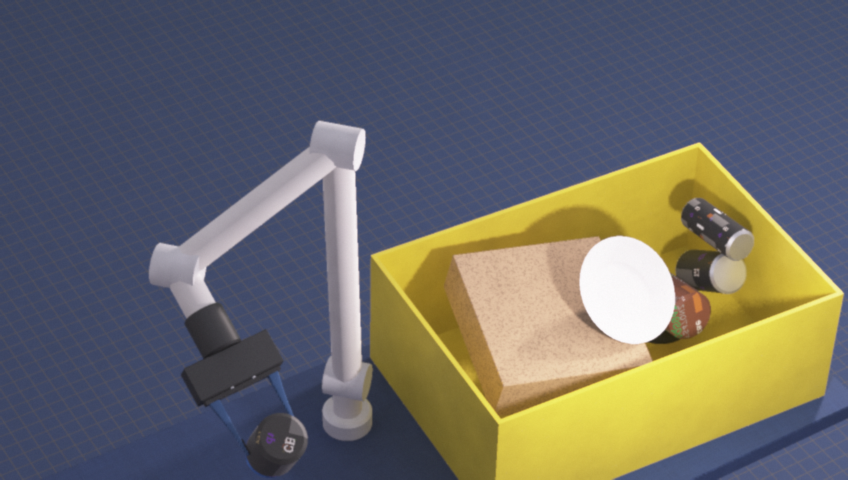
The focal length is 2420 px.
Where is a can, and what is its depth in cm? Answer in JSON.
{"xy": [711, 271], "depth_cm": 379.3}
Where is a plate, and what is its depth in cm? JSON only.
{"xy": [627, 289], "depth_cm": 369.5}
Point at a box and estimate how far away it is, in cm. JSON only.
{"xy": [533, 324], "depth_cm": 365.2}
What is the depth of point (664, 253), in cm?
404.2
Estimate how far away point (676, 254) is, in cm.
404.1
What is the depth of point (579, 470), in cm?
361.0
